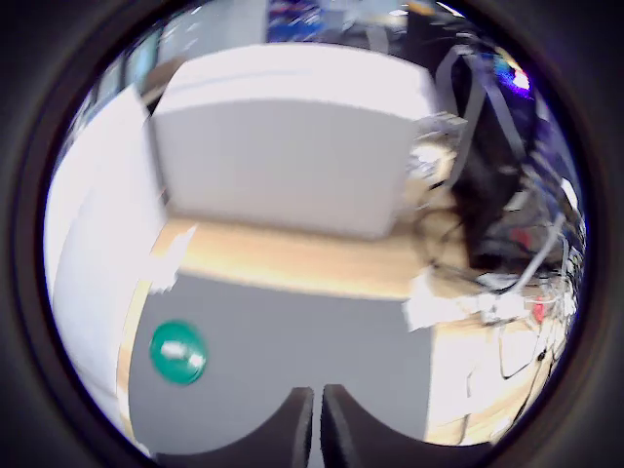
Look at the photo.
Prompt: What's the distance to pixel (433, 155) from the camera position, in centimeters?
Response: ~55.7 cm.

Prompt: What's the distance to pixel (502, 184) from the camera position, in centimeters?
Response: ~25.9 cm.

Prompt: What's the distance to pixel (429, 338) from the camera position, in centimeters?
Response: ~29.3 cm.

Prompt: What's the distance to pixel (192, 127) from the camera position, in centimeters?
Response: ~27.4 cm.

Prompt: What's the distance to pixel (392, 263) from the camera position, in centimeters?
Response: ~36.8 cm.

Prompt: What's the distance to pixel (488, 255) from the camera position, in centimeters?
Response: ~34.3 cm.

